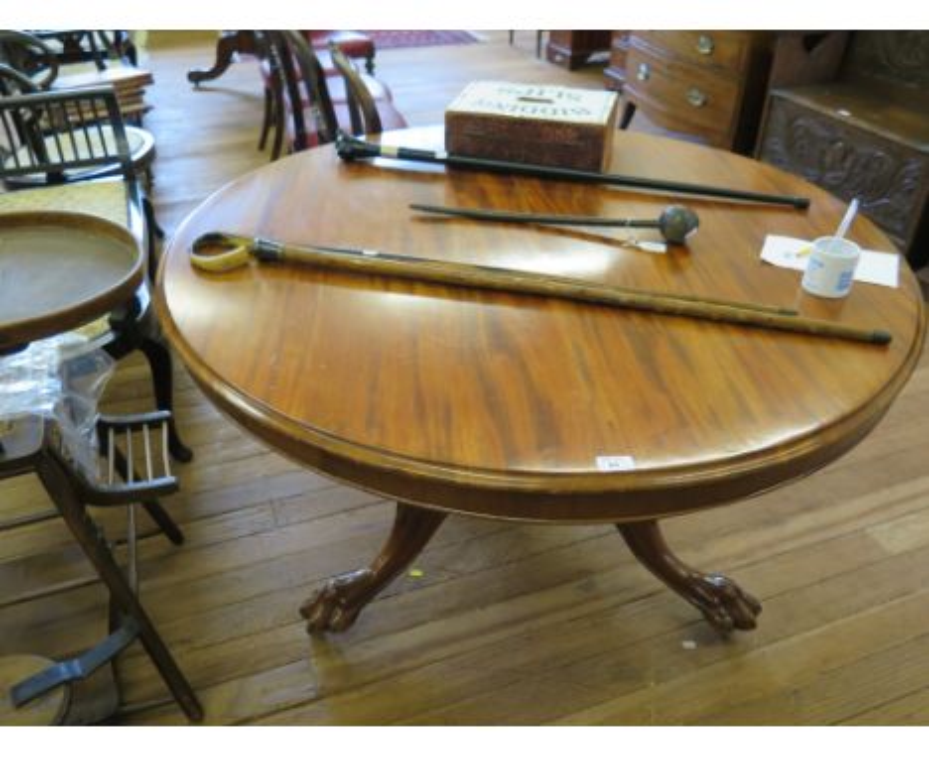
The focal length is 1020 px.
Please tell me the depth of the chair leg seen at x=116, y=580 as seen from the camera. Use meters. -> 1.35 metres.
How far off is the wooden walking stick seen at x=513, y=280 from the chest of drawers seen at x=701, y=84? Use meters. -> 1.81 metres.
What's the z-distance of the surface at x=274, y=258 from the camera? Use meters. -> 1.32 metres.
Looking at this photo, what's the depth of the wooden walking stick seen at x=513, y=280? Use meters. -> 1.27 metres.
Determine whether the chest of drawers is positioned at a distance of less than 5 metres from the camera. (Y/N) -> Y.
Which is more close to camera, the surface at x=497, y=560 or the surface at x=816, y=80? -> The surface at x=497, y=560.
